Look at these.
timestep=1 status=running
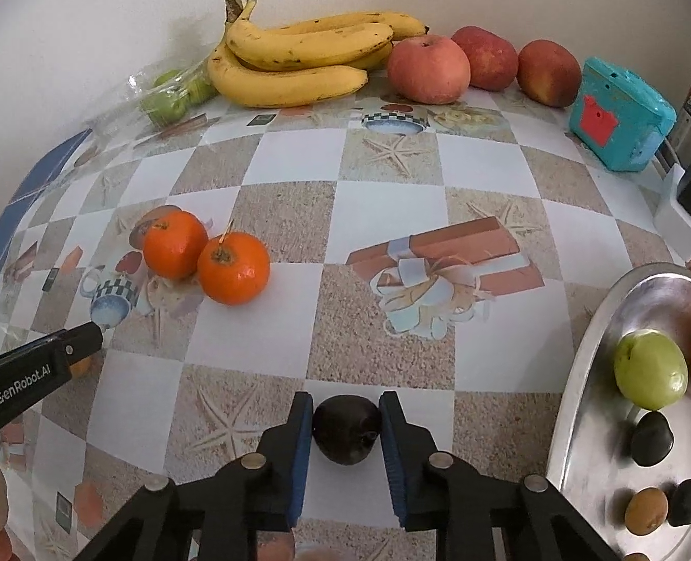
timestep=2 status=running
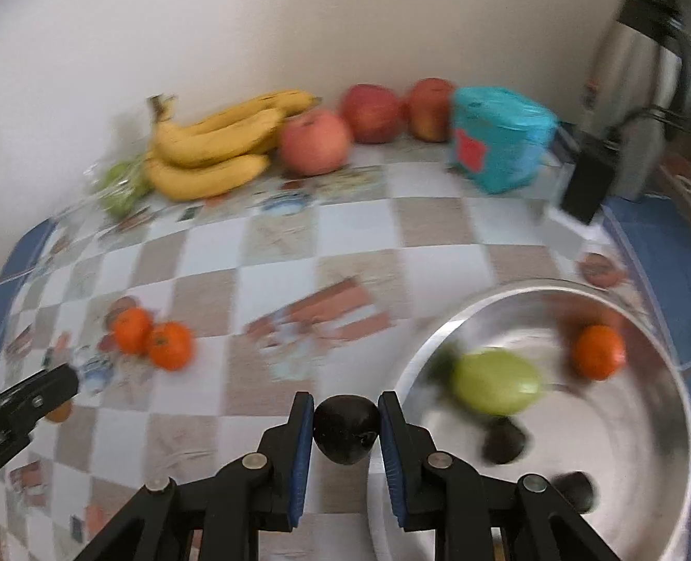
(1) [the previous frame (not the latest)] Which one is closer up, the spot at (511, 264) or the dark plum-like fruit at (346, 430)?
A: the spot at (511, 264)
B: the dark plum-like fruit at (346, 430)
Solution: B
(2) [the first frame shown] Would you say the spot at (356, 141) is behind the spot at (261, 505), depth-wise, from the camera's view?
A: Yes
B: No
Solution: A
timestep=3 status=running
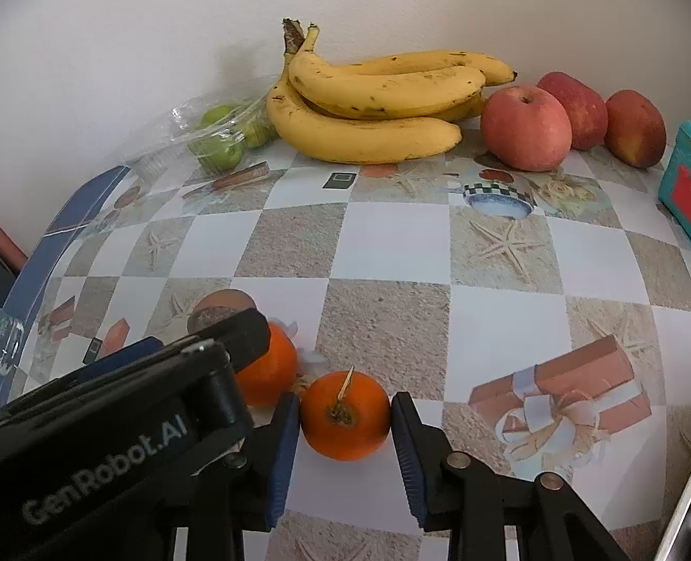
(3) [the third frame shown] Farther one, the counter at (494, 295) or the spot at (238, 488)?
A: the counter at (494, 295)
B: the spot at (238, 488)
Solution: A
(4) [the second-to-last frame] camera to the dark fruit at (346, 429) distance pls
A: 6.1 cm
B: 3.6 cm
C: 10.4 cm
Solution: C
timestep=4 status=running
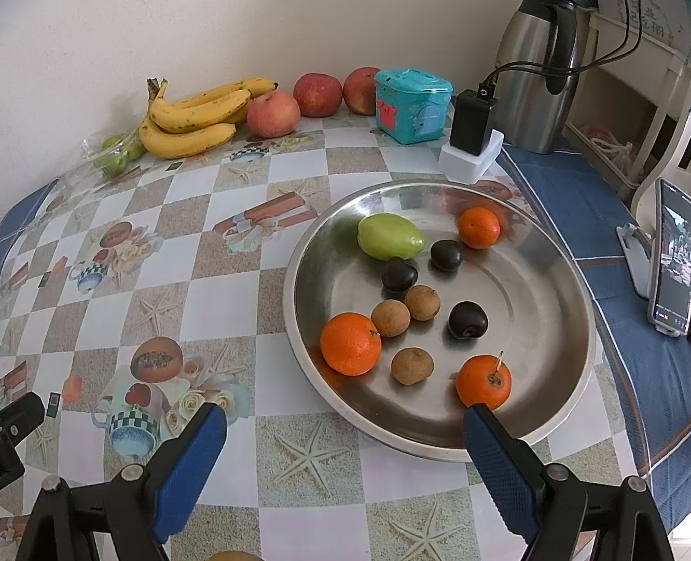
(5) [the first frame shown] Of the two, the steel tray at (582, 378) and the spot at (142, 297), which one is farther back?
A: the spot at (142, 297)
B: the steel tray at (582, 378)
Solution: A
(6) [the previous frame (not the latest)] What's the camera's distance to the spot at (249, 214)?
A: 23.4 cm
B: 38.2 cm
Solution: A
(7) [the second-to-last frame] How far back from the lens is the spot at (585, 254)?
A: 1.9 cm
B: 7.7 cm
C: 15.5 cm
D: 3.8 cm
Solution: C
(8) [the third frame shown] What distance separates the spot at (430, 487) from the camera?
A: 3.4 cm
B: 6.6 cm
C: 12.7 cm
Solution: B
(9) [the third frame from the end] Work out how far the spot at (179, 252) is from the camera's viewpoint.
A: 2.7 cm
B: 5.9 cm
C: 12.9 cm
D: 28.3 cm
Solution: D
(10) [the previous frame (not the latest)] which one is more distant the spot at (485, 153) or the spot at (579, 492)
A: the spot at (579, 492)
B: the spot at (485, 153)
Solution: B
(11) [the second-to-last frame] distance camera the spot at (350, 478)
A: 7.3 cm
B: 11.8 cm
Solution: B
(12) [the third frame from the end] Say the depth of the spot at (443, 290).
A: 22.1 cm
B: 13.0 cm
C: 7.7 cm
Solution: A
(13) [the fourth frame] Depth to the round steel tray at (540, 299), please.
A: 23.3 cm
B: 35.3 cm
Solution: A
